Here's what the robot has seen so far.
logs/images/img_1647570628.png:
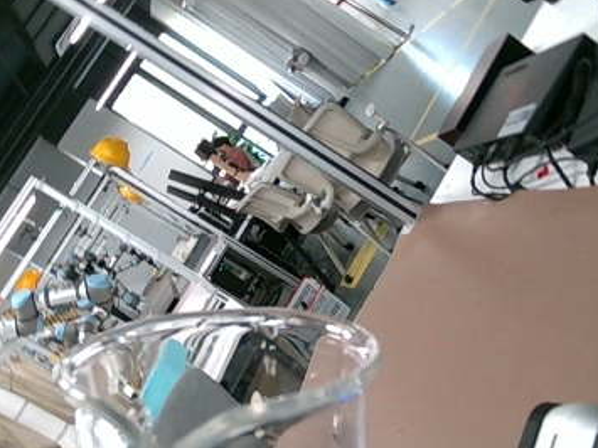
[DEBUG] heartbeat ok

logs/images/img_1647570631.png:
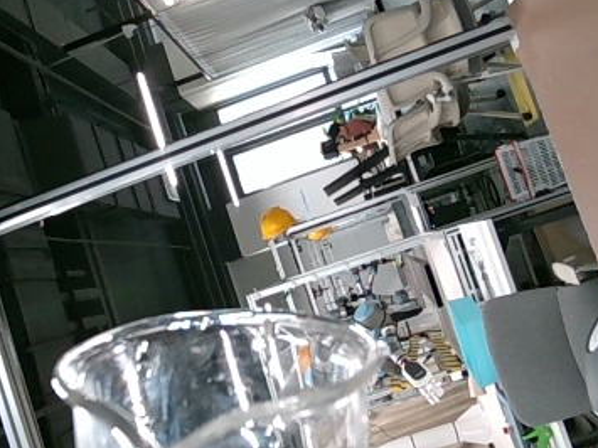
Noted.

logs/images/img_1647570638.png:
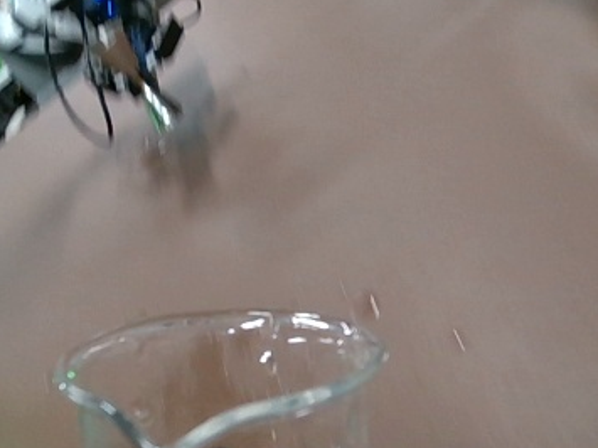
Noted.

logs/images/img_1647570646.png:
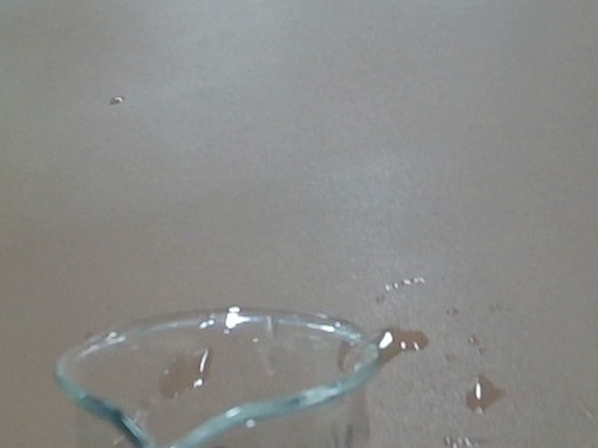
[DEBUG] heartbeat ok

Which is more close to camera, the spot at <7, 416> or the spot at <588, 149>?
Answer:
spot at <7, 416>
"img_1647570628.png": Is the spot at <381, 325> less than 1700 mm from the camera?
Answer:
yes
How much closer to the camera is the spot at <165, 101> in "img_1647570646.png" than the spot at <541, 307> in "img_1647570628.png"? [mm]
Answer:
400
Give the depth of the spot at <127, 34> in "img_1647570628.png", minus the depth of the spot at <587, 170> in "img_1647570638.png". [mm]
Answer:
741
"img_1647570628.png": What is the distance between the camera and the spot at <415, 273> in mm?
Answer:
1146
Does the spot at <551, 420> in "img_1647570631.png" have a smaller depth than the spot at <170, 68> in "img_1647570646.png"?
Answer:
no
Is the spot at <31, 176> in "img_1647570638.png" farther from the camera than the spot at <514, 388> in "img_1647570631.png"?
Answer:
no
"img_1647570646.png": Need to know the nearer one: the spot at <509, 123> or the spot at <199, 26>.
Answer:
spot at <509, 123>
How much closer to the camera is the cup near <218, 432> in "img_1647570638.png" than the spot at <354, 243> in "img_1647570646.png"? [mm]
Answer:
135
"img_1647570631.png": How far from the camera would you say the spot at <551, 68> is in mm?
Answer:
1094
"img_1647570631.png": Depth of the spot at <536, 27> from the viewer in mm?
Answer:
1100
